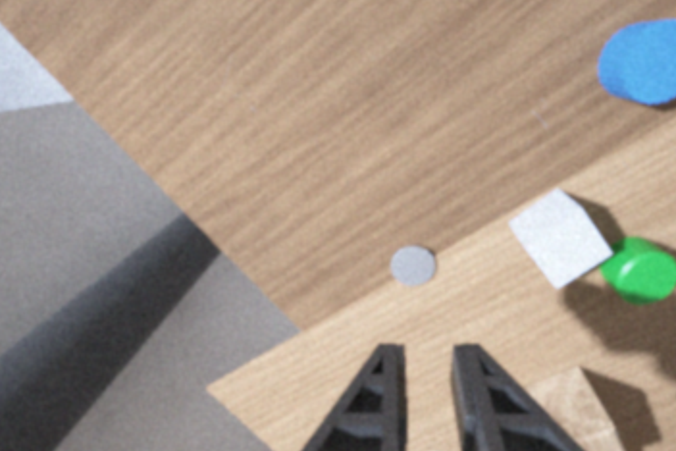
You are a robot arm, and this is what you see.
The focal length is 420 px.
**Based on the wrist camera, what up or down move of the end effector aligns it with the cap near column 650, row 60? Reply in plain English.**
In the wrist view, the vertical jog that puts the tool tip in line with the cap near column 650, row 60 is 6.6 cm up.

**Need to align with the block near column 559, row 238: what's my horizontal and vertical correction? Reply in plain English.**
The in-plane displacement between the gripper axis and the block near column 559, row 238 amounts to 6.0 cm to the right and 0.1 cm up.

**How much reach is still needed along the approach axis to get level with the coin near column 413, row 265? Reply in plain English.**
The along-axis distance from the fingertips to the coin near column 413, row 265 works out to 9.5 cm.

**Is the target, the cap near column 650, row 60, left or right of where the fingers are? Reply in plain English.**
Horizontally, the cap near column 650, row 60 is offset from the gripper to the right.

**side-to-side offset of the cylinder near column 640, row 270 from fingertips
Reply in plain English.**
Compared with the fingertips, the cylinder near column 640, row 270 sits off to the side by 10.0 cm to the right.

